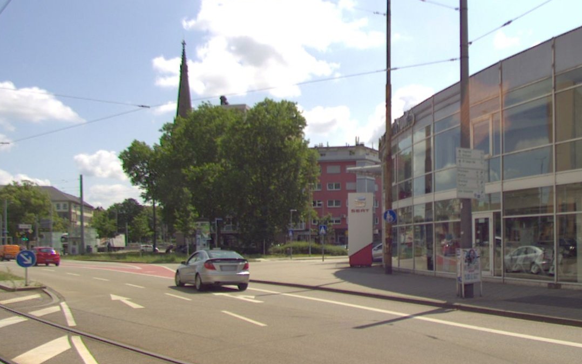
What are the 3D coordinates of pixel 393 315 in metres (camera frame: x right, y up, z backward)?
(2.16, -2.76, -11.10)

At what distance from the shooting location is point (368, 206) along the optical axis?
34.1 m

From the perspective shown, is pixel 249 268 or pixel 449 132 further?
pixel 449 132

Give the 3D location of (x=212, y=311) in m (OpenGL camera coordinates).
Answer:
(-1.75, -2.86, -12.39)

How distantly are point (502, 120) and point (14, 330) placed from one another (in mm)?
14375

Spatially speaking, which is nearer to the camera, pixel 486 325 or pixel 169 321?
pixel 486 325

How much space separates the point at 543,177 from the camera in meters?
15.2

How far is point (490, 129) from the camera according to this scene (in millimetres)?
17590

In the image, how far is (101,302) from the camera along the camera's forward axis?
14962 mm

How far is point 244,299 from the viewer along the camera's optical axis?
15559 millimetres

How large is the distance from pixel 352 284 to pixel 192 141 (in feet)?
194

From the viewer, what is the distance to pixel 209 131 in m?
72.3

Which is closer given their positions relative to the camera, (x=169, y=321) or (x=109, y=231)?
(x=169, y=321)

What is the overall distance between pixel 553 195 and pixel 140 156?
71421 mm

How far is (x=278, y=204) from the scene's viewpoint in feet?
213

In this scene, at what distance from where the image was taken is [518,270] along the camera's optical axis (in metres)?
16.9

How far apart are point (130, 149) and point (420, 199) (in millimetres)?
64751

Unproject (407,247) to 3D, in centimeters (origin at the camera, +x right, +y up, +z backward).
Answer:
(634, -341, -2856)

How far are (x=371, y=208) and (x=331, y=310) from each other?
22.2 meters

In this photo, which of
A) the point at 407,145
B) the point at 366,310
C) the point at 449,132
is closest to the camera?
the point at 366,310

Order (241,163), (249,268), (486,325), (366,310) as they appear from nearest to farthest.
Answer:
(486,325), (366,310), (249,268), (241,163)

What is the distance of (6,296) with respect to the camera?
17.0m

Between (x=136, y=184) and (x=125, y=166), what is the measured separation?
3258 millimetres
